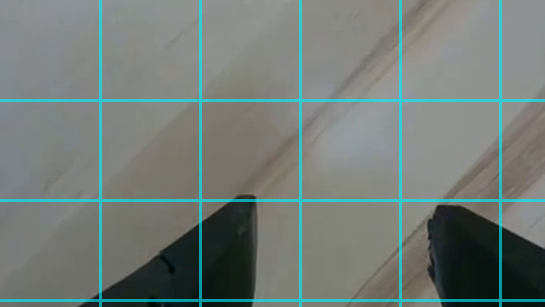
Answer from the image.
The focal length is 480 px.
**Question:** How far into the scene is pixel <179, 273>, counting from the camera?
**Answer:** 7.0 cm

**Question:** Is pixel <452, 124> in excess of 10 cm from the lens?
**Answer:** Yes

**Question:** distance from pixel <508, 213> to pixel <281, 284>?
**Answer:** 8.9 cm

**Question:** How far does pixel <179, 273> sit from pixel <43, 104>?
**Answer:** 10.5 cm

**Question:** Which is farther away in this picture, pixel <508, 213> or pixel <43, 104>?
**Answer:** Pixel <508, 213>

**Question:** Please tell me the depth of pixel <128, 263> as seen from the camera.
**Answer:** 15.9 cm

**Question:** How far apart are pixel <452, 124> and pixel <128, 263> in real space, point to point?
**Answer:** 12.1 cm

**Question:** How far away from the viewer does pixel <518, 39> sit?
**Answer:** 17.0 cm

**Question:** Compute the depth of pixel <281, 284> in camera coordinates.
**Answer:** 16.6 cm

